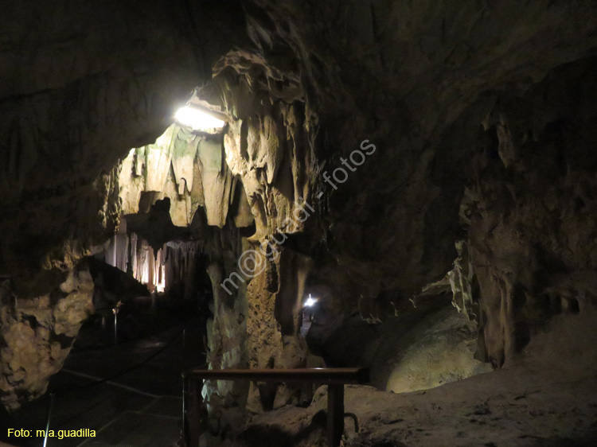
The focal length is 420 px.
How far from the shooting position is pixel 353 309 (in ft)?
30.2

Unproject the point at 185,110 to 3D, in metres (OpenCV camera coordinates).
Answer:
(-1.42, -1.42, 5.23)

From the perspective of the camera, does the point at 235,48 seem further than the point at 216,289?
No

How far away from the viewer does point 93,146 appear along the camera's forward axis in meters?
3.23

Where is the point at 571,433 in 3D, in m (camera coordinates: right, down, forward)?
(1.68, 1.29, 2.56)

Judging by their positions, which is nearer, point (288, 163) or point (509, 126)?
point (509, 126)

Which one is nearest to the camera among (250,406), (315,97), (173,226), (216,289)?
(315,97)

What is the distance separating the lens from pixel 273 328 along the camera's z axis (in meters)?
5.64

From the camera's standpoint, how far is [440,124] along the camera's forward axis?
10.6ft

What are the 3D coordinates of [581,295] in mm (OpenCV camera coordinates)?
(2453, 624, 3615)

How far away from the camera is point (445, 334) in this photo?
8.02 m

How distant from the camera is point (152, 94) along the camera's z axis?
130 inches

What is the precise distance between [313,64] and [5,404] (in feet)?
17.2

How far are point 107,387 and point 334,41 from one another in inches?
339

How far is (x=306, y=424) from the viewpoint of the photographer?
3.39 m

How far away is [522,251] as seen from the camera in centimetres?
400

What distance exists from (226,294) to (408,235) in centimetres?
441

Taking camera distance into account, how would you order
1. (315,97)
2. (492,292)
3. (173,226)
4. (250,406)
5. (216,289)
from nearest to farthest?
(315,97) < (492,292) < (250,406) < (216,289) < (173,226)

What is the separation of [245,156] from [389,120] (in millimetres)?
2567

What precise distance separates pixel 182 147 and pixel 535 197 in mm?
4414

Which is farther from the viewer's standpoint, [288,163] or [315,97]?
[288,163]

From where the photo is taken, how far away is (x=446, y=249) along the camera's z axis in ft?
12.5

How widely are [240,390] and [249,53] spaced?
16.4 feet
